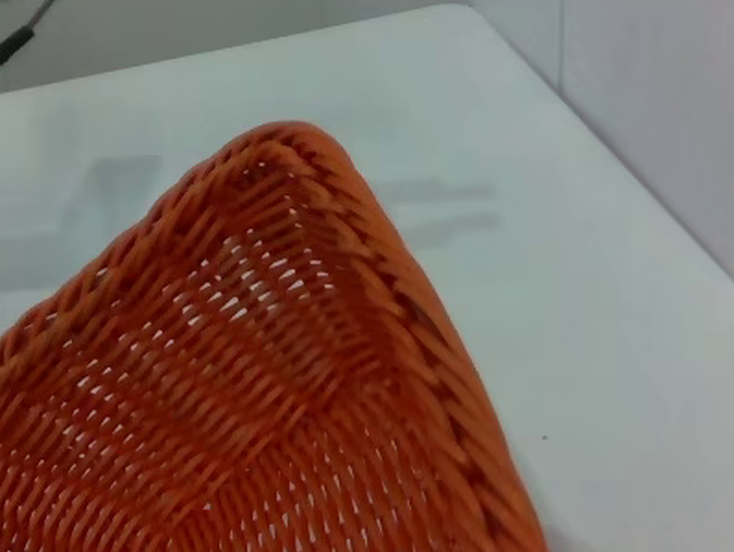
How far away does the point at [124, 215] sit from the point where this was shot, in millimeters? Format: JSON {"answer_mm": 669}
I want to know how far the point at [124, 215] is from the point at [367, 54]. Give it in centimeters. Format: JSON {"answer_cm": 24.3}
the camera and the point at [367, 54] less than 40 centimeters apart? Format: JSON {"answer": false}
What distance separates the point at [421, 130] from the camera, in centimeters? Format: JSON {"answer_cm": 71.5}
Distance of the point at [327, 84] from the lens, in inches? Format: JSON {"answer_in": 30.9}
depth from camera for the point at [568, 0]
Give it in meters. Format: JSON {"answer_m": 0.684}
